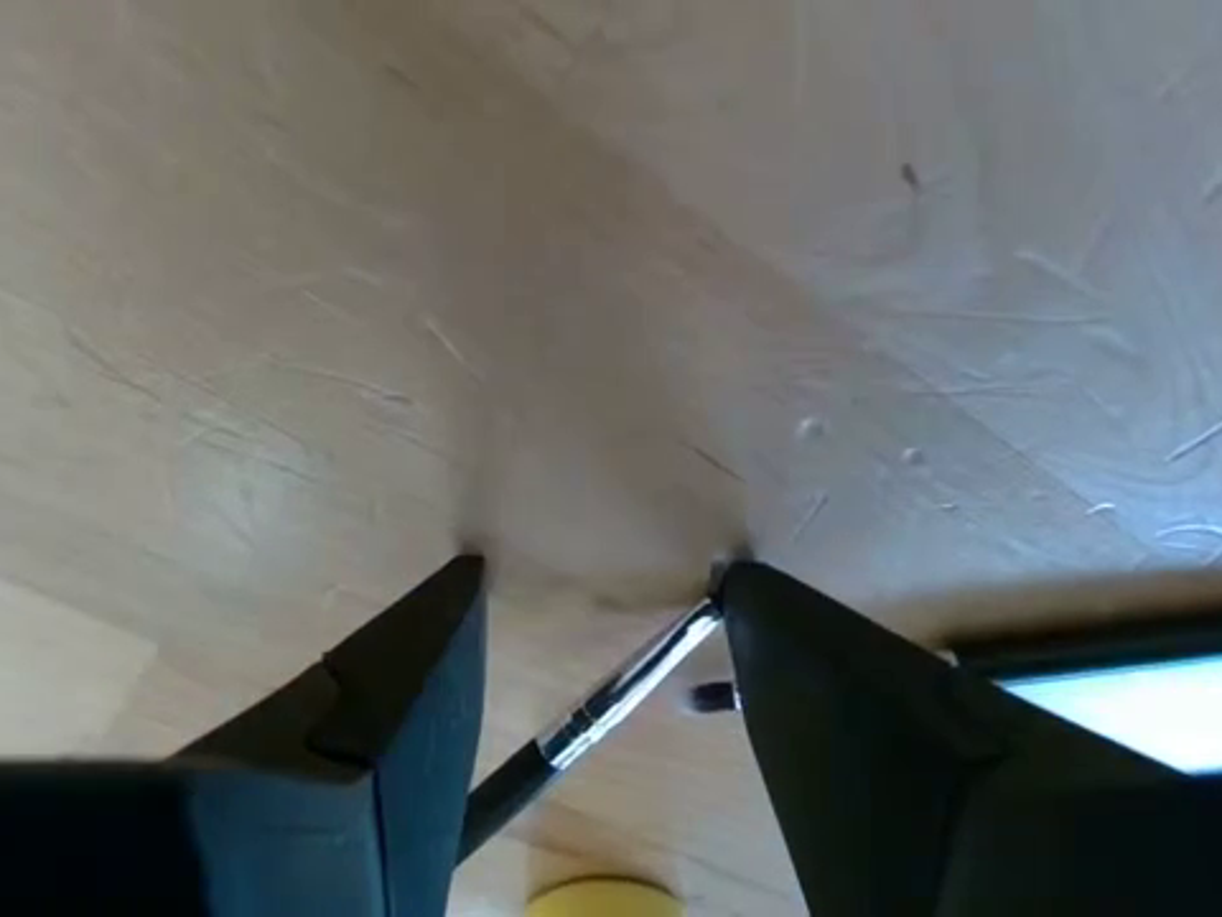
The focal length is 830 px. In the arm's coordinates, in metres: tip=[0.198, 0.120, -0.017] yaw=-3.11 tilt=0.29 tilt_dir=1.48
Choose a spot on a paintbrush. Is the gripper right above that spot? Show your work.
Paintbrush: pixel (596, 709)
Spot straight below the gripper: (621, 592)
Offset right in the image ≈ -0.002 m
Offset up in the image ≈ -0.023 m
Image right, in the arm's axes = (cos(yaw), sin(yaw)) = (cos(-3.11), sin(-3.11)) = (-1.000, -0.032)
Image up, in the arm's axes = (-sin(yaw), cos(yaw)) = (0.032, -1.000)
Move = offset right * image right + offset up * image up = -0.002 * (-1.000, -0.032) + (-0.023) * (0.032, -1.000) = (0.001, 0.023) m
Target = tip + move = (0.198, 0.120) + (0.001, 0.023) = (0.199, 0.143) m
Length of the move = sqrt(0.001^2 + 0.023^2) = 0.023 m
Lined up (within 0.02 m)? 0.023 >= 0.02, so no
